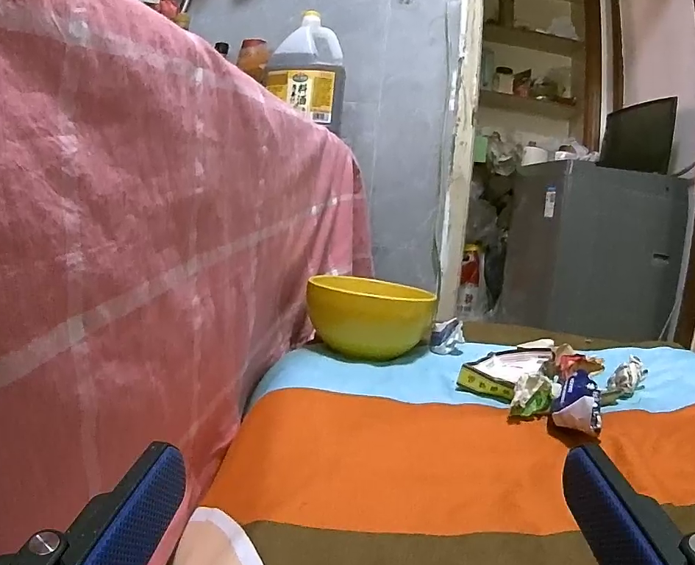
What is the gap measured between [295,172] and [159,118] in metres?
0.24

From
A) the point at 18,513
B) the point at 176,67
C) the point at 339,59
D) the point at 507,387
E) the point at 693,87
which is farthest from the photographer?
the point at 693,87

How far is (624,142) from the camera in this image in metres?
1.44

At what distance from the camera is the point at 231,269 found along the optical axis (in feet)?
0.97

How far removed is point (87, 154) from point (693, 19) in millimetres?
1809

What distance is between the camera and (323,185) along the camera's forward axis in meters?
0.57

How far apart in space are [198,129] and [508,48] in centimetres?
229.0

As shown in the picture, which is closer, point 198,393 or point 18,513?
point 18,513

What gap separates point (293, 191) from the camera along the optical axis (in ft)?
1.40

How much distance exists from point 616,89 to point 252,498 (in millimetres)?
2281

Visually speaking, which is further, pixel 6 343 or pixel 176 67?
pixel 176 67

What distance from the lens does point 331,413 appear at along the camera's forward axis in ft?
1.04

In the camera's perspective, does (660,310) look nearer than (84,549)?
No

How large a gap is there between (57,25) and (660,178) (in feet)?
5.00

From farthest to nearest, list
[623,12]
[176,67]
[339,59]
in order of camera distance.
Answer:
[623,12], [339,59], [176,67]

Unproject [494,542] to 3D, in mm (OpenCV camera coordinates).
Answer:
(75, 133, 195)

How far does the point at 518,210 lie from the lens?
5.208ft

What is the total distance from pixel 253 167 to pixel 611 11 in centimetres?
236.2

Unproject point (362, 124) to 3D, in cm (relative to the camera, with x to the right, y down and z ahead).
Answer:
(2.8, -32.7, 89.3)

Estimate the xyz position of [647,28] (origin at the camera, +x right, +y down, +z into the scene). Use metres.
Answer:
(1.252, -1.125, 1.380)

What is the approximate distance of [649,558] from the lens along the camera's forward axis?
5.6 cm

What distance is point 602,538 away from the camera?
7.6 centimetres

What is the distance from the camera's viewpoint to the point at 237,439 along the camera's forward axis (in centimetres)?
29.9
